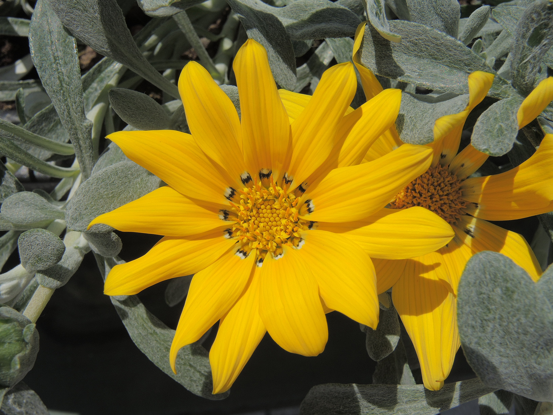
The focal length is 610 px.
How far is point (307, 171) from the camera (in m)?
0.138
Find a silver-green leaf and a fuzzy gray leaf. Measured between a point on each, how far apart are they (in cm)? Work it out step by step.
Silver-green leaf: at (138, 109), depth ≈ 15.1 cm
Fuzzy gray leaf: at (425, 60), depth ≈ 13.2 cm
Offset across the image ≈ 6.7 cm
Depth offset = 15.1 - 13.2 = 1.9 cm
Distance = sqrt(offset across the image^2 + depth offset^2) = sqrt(6.7^2 + 1.9^2) = 7.0 cm
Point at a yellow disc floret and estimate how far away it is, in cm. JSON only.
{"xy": [268, 219], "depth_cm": 14.9}
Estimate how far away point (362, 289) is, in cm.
12.1
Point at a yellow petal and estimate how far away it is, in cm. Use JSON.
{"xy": [260, 113], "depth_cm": 12.9}
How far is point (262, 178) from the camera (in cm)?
14.9
